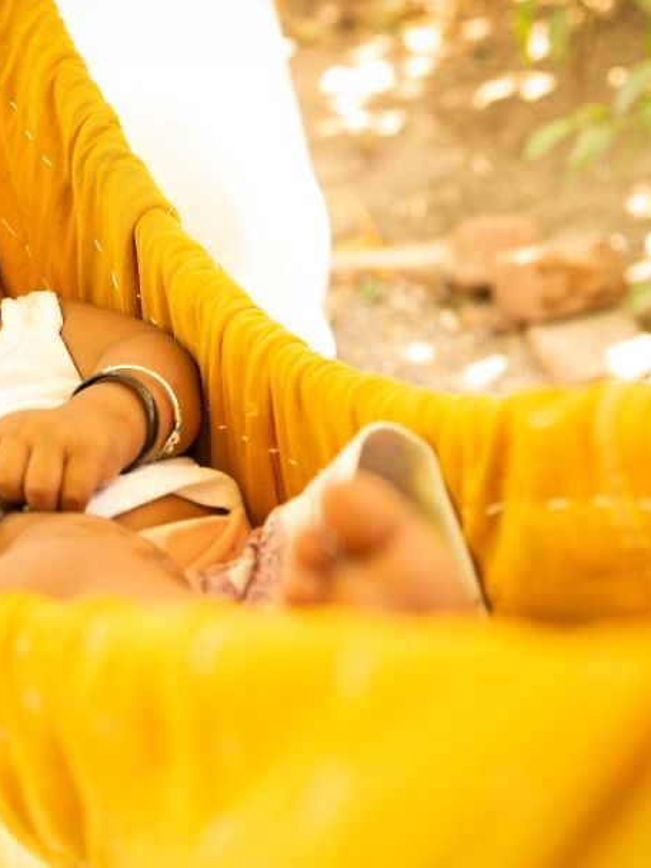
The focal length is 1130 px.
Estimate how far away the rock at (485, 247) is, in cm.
280.5
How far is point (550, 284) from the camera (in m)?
2.617
